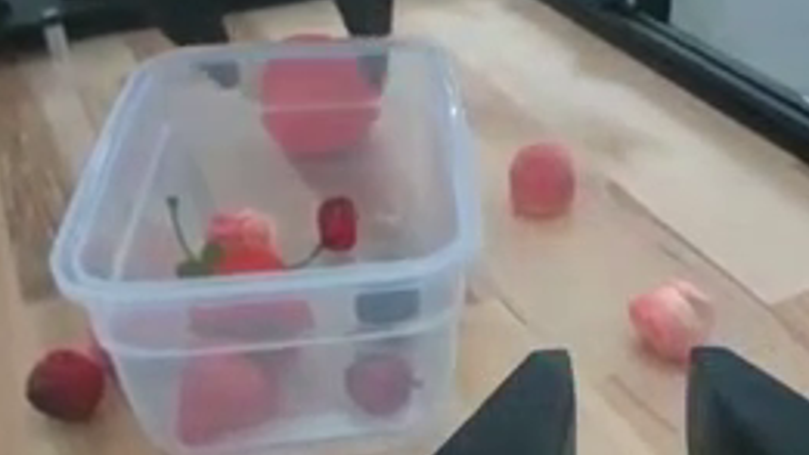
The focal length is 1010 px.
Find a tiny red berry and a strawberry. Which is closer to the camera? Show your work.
Tiny red berry: pixel (333, 212), depth ≈ 42.7 cm
Strawberry: pixel (230, 403), depth ≈ 30.4 cm
Depths: 30.4 < 42.7
Closer: strawberry
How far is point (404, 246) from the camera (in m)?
0.439
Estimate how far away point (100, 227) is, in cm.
30.5
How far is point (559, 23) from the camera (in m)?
0.675
